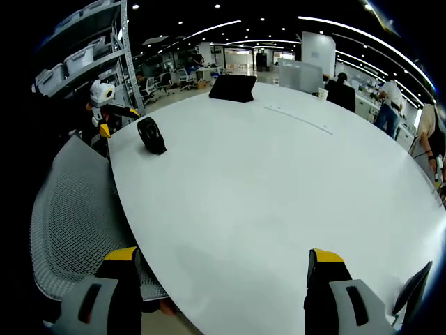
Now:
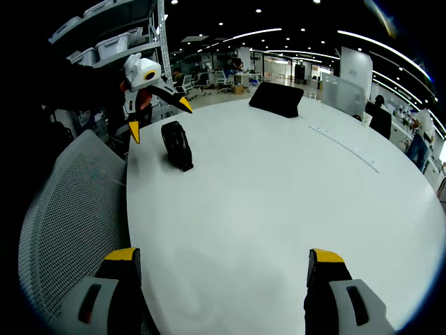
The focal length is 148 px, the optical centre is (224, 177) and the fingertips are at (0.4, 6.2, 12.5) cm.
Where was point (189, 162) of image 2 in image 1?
[163, 147]
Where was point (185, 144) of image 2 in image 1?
[158, 133]
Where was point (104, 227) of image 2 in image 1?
[104, 222]
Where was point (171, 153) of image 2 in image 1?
[147, 143]
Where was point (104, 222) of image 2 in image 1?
[103, 217]
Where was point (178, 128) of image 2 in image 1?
[151, 122]
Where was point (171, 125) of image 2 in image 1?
[145, 121]
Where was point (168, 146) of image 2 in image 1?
[144, 138]
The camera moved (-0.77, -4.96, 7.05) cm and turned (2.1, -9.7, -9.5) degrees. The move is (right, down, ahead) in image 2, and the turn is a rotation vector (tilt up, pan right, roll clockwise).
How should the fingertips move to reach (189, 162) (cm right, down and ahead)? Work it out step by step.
Same point in image 1: (163, 147)
Lens distortion: too large to triangulate
Depth ≈ 29.9 cm
Right of the camera = (x − centre x) × depth / focal length = (189 − 224) × 29.9 / 148 = -7.1 cm
Down from the camera = (y − centre y) × depth / focal length = (162 − 177) × 29.9 / 148 = -3.0 cm
Offset = (right, down, depth) − fingertips = (-7.1, -3.0, 29.9) − (0.4, 6.2, 12.5) = (-7.5, -9.2, 17.4) cm
If I closed now, would that point be between the fingertips? no
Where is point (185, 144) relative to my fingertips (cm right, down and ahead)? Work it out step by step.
Same point in image 1: (158, 133)
Lens distortion: too large to triangulate
Depth ≈ 29.1 cm
Right of the camera ≈ -8.0 cm
Down from the camera ≈ -6.8 cm
Offset = (right, down, depth) − fingertips = (-8.0, -6.8, 29.1) − (0.4, 6.2, 12.5) = (-8.4, -13.0, 16.6) cm
If I closed now, would that point be between the fingertips? no
